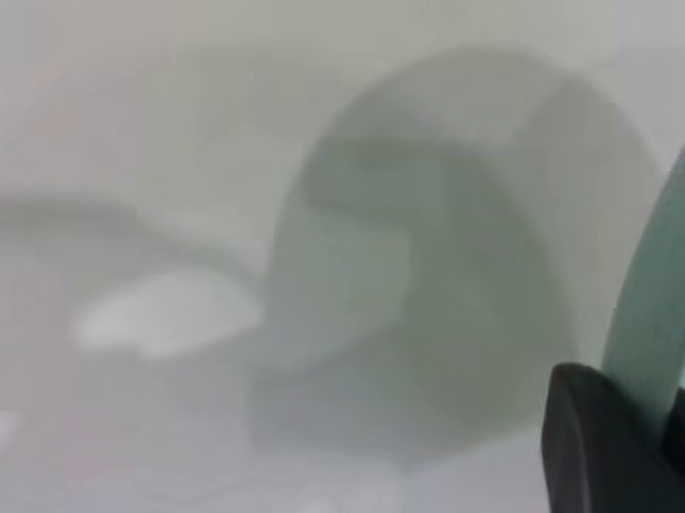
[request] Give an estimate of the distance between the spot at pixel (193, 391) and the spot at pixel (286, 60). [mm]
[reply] 104 mm.
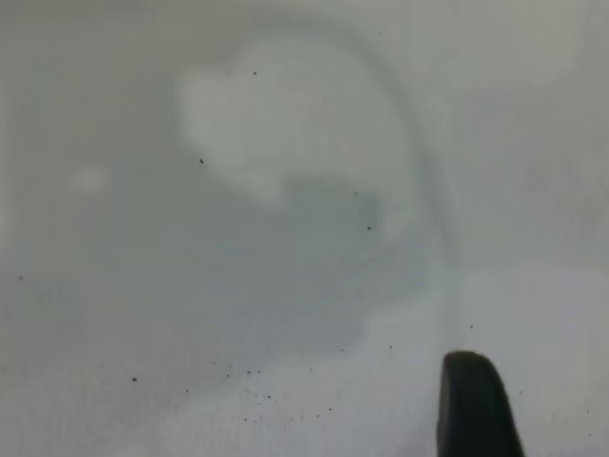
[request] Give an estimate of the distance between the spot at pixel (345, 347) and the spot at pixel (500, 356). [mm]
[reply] 58 mm.
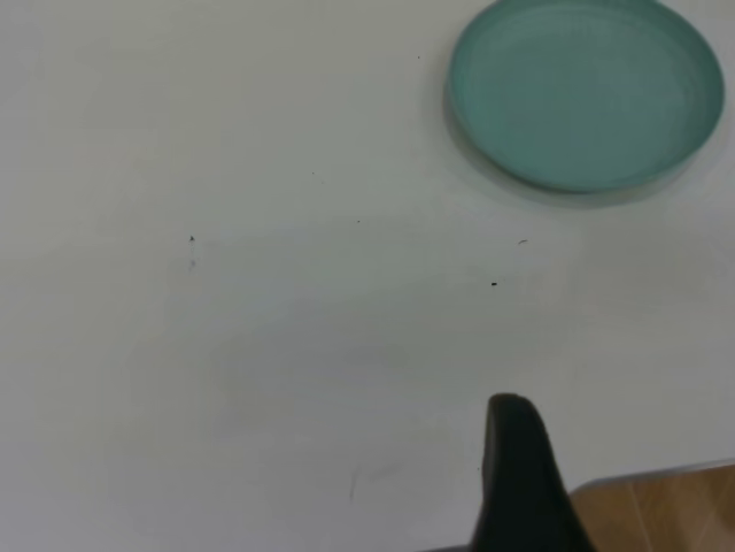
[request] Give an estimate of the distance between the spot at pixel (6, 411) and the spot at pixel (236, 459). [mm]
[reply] 152 mm.
